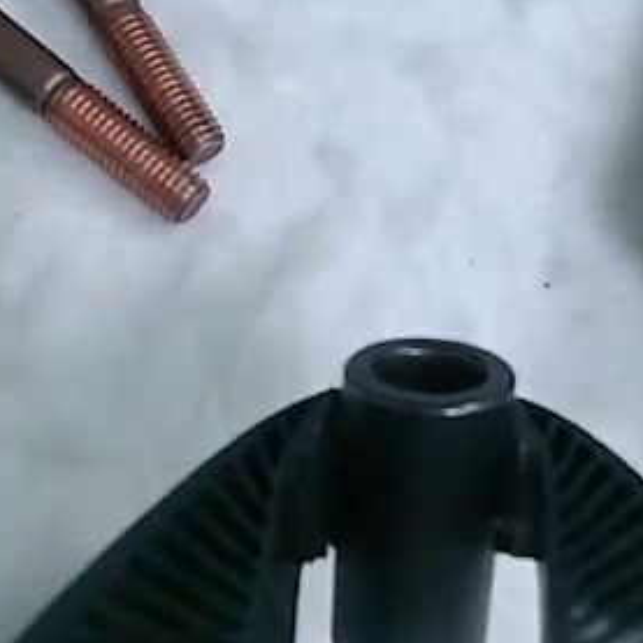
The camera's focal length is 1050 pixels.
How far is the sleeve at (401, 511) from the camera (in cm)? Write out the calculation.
Real span ≈ 2.1 cm
Opposite edges: (330, 511), (518, 511)
Apparent span = 518 − 330 = 188 px
Distance from the camera = focal length × real span ÷ apparent span = 1050 × 2.1 ÷ 188 = 11.7 cm
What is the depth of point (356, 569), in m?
0.119
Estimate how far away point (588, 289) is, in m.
0.175
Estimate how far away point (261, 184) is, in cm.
17.5
